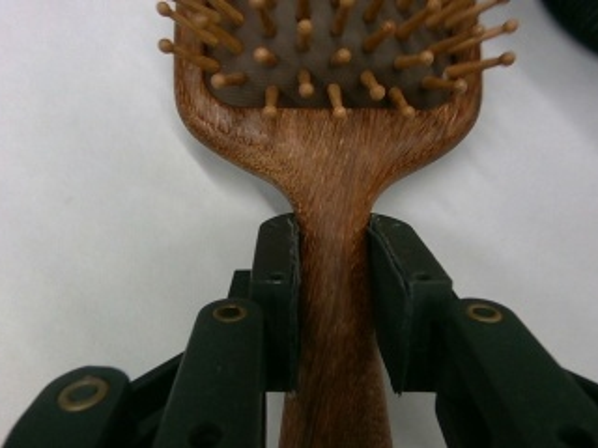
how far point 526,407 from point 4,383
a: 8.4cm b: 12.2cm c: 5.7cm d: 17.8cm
b
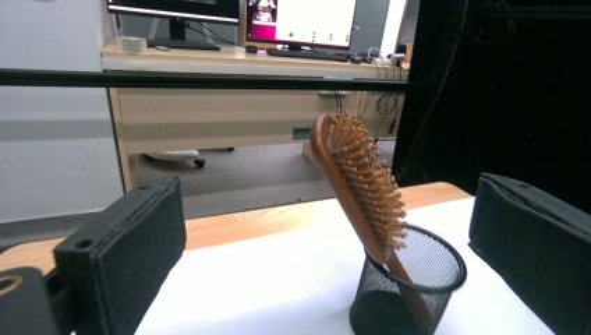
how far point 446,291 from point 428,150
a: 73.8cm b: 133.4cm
b
